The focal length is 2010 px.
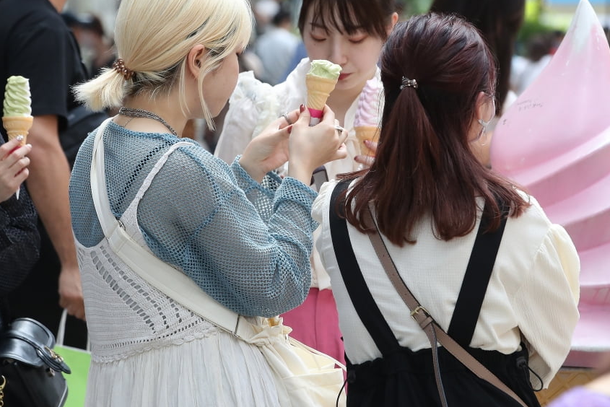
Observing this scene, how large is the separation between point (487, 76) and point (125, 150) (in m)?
0.87

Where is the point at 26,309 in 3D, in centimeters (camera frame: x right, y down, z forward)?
(-107, 41, 773)

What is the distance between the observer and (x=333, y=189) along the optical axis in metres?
4.94

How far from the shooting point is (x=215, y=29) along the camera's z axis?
4809mm

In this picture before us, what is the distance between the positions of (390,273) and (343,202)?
0.31 m

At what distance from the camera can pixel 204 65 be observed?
4.83 meters

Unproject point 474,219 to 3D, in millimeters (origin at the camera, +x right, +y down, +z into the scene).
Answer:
(366, 34, 4350)

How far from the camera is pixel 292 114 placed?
17.1 feet

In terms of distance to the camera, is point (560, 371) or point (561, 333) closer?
point (561, 333)

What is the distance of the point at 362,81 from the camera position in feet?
22.2

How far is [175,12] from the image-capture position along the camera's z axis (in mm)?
4745

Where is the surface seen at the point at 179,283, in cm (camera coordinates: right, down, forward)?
(-30, 19, 473)

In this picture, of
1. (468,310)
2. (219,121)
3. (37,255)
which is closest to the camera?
(468,310)

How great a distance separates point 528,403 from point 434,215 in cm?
51

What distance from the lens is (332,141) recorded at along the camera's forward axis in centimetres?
509

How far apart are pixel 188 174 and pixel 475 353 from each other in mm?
767

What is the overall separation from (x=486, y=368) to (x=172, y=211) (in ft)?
2.60

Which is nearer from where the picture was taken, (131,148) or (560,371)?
(131,148)

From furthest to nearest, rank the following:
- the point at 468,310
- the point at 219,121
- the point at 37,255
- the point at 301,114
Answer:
the point at 219,121 > the point at 37,255 > the point at 301,114 > the point at 468,310

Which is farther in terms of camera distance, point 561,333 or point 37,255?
point 37,255

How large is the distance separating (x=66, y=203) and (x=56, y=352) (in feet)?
2.24

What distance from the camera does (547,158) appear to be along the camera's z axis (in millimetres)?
5879

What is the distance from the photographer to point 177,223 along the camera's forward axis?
4.61 m
